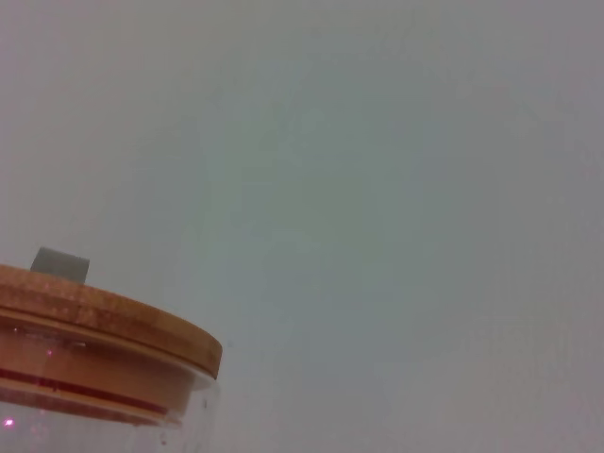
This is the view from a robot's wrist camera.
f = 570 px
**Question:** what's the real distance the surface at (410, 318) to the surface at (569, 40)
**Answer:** around 0.232 m

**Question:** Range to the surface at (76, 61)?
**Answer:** around 0.464 m

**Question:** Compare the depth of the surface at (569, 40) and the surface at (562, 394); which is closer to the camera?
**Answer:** the surface at (562, 394)

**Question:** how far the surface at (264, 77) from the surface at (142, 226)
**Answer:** around 0.149 m

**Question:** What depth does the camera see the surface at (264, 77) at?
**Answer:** around 0.450 m

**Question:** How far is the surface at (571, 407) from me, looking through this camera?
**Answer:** around 0.334 m

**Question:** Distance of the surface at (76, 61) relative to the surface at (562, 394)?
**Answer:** around 0.427 m

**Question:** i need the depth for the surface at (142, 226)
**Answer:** around 0.418 m

